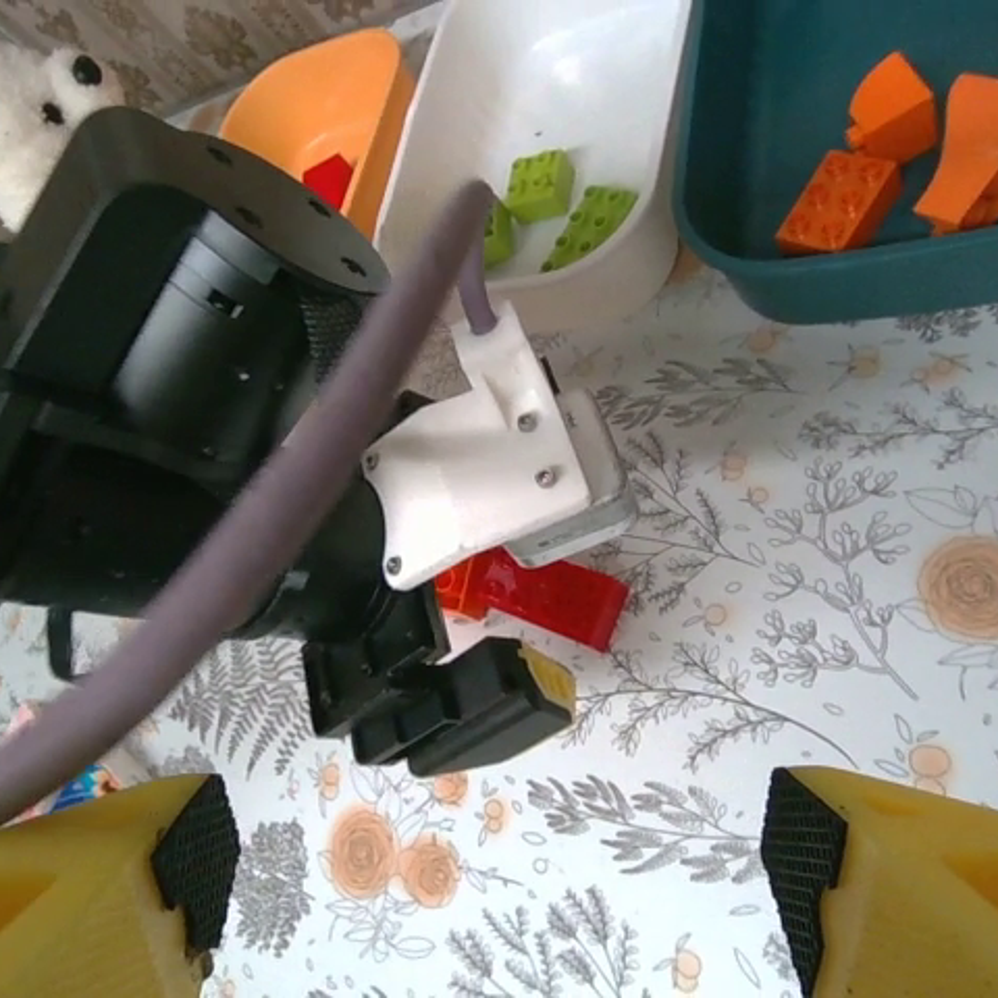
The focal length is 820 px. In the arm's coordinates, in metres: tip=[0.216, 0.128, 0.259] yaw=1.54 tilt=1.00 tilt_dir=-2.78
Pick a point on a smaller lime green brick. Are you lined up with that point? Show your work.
Smaller lime green brick: pixel (541, 177)
Where the gripper would land, going straight down: (855, 856)
Offset right in the image ≈ -0.091 m
Offset up in the image ≈ 0.348 m
Image right, in the arm's axes = (cos(yaw), sin(yaw)) = (cos(1.54), sin(1.54)) = (0.031, 1.000)
Image up, in the arm's axes = (-sin(yaw), cos(yaw)) = (-1.000, 0.031)
Move = offset right * image right + offset up * image up = -0.091 * (0.031, 1.000) + 0.348 * (-1.000, 0.031) = (-0.351, -0.080) m
Target = tip + move = (0.216, 0.128) + (-0.351, -0.080) = (-0.135, 0.048) m
Distance to move = sqrt((-0.351)^2 + (-0.080)^2) = 0.360 m
Lined up (within 0.02 m)? 0.360 >= 0.02, so no
